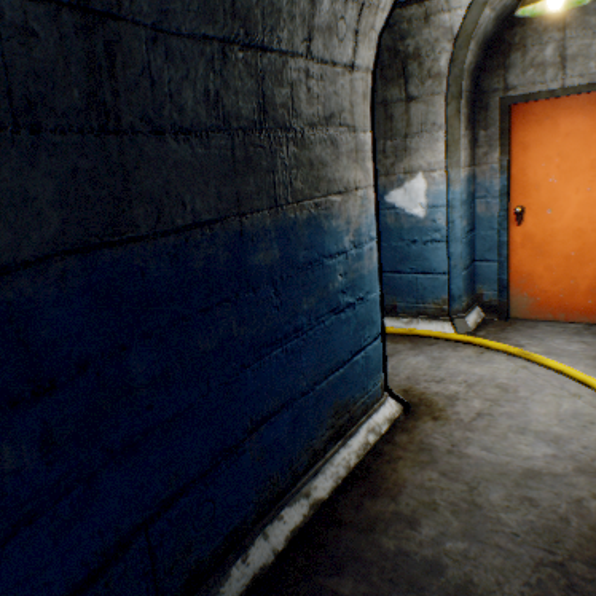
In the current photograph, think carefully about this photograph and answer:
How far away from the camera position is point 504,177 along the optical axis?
5107 millimetres

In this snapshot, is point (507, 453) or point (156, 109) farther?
point (507, 453)

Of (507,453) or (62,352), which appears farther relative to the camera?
(507,453)

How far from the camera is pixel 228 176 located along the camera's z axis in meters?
2.07

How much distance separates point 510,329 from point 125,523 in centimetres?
447

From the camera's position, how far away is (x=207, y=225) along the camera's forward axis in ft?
6.49

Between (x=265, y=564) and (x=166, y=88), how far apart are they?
203 cm

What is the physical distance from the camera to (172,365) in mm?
1835

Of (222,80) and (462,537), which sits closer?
(222,80)

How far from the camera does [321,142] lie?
2.68 meters

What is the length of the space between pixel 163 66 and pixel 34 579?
1.62 metres

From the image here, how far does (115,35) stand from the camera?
60.5 inches

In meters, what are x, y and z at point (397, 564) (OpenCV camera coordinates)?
(0.44, 1.20, 2.31)

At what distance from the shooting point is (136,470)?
1.70 metres

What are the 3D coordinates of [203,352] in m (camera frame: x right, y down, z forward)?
(-0.38, 0.22, 1.98)

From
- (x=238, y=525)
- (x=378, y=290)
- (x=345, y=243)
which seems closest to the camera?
(x=238, y=525)

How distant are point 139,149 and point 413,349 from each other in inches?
147

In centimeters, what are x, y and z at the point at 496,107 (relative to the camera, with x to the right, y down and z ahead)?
(187, -181, 501)

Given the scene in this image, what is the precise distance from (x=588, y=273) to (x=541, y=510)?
10.2 ft

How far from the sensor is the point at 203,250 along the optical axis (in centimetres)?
196

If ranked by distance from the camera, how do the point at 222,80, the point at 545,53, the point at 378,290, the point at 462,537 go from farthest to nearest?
the point at 545,53 → the point at 378,290 → the point at 462,537 → the point at 222,80

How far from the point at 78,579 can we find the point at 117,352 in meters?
0.67

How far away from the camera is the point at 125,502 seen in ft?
5.41
